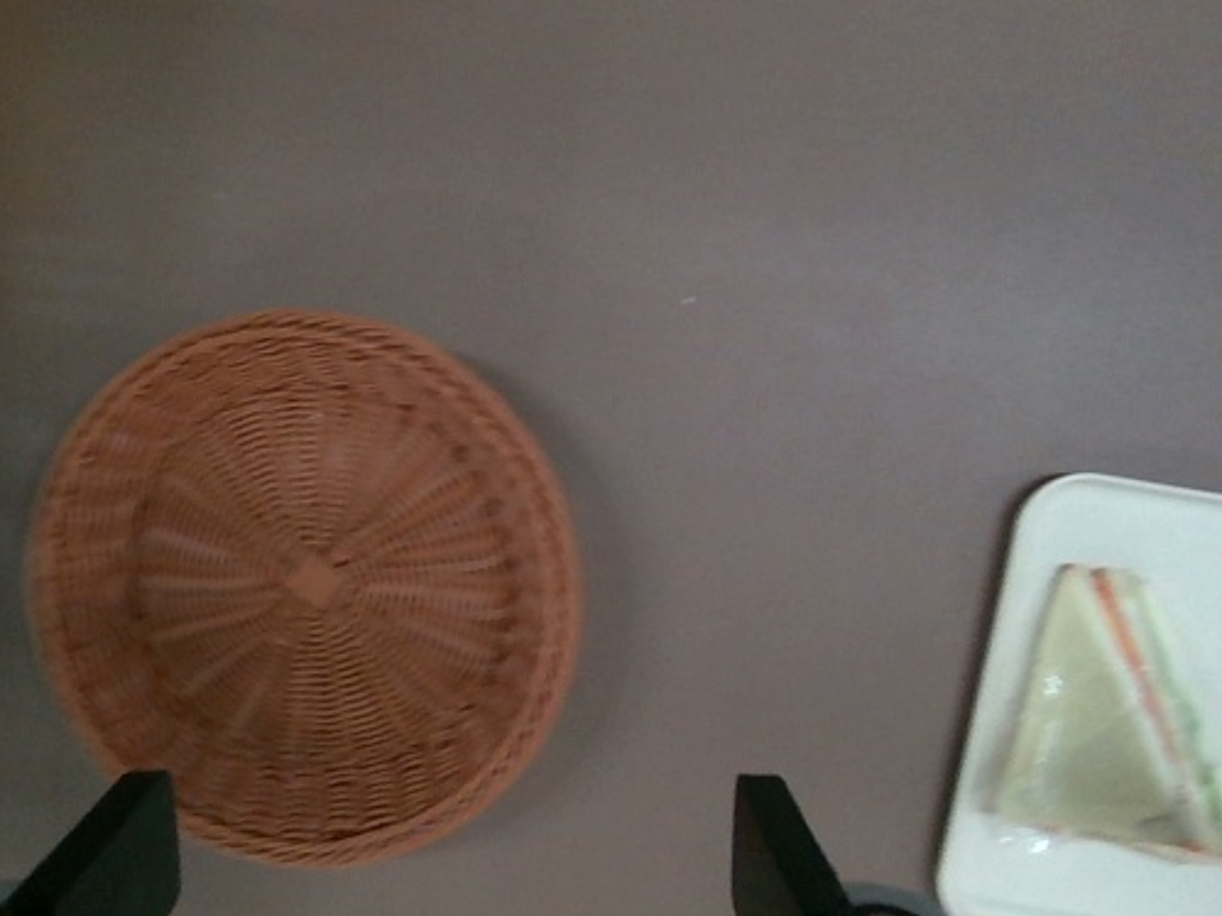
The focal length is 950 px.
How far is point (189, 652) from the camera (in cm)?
54.4
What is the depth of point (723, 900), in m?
0.547
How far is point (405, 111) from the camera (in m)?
0.518
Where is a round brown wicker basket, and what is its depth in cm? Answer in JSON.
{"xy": [307, 569], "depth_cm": 53.5}
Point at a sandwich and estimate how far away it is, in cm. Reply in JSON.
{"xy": [1105, 762], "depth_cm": 51.9}
